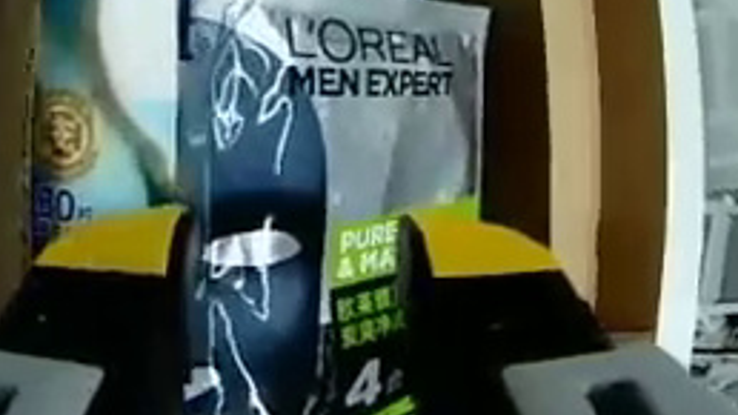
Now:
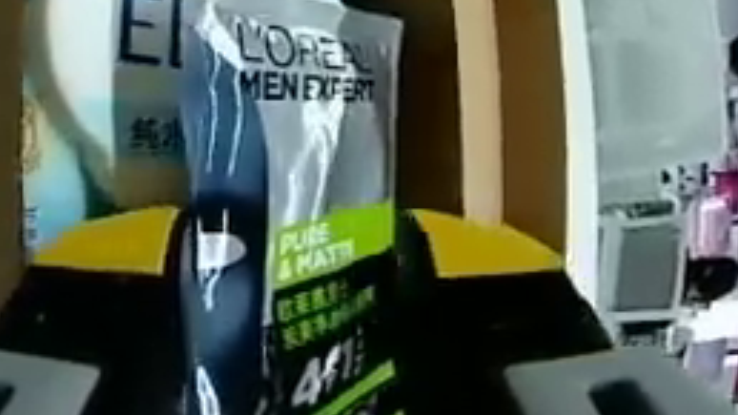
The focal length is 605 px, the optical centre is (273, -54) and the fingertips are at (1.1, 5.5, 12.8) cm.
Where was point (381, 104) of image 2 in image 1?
[463, 96]
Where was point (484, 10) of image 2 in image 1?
out of view
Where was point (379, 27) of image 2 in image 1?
[460, 17]
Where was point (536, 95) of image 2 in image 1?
[636, 83]
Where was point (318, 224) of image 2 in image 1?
[385, 222]
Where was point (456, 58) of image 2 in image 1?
[544, 47]
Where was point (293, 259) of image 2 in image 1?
[355, 257]
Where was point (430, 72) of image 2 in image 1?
[524, 62]
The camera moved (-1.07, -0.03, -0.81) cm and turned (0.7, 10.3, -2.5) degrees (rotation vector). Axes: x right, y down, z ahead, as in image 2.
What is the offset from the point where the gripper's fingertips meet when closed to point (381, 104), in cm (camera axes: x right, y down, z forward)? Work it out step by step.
Match in image 1: (463, 96)
Lens distortion: too large to triangulate
Depth ≈ 18.9 cm
Right of the camera ≈ 3.5 cm
Down from the camera ≈ 5.1 cm
From the fingertips = (right, down, depth) − fingertips = (3.5, 5.1, 18.9) − (1.1, 5.5, 12.8) = (2.4, -0.4, 6.1) cm
Between the fingers? no
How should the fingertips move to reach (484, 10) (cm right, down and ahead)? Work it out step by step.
Match in image 1: out of view, so can't triangulate
Depth ≈ 31.2 cm
Right of the camera ≈ 11.5 cm
Down from the camera ≈ 3.4 cm
From the fingertips = (right, down, depth) − fingertips = (11.5, 3.4, 31.2) − (1.1, 5.5, 12.8) = (10.4, -2.1, 18.4) cm
Between the fingers? no
